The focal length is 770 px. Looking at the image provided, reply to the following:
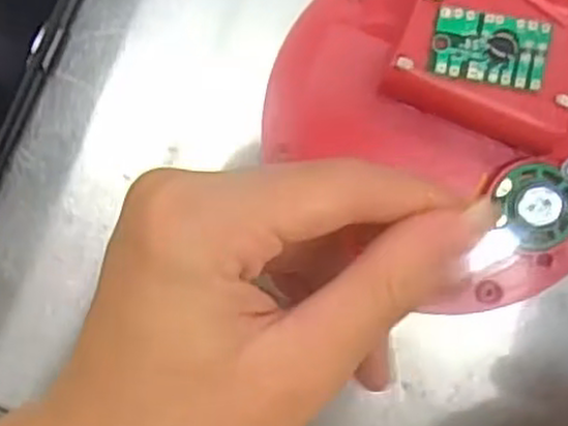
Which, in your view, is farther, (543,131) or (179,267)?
(543,131)

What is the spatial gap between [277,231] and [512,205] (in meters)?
0.112

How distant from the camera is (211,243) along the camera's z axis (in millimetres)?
173

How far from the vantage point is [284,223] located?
0.181 m

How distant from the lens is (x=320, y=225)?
186 mm

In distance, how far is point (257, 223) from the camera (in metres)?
0.178

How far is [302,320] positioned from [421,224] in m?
0.038

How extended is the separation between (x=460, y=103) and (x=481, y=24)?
0.083 ft

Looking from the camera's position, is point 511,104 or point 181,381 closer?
point 181,381

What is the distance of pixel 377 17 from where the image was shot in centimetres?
26.9

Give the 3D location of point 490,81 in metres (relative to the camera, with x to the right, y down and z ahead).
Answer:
(0.064, -0.041, 0.252)

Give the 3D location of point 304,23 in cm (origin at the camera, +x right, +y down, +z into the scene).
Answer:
(0.6, -6.4, 26.6)

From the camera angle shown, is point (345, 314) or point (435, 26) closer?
point (345, 314)

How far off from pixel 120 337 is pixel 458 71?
0.139m

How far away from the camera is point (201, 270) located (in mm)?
172

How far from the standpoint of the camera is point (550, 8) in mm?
252

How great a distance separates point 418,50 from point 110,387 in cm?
14.4

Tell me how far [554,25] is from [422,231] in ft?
0.325

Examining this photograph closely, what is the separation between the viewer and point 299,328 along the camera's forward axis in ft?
0.614

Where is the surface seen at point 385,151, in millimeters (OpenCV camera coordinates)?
(34, -21, 271)

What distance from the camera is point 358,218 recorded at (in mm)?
191
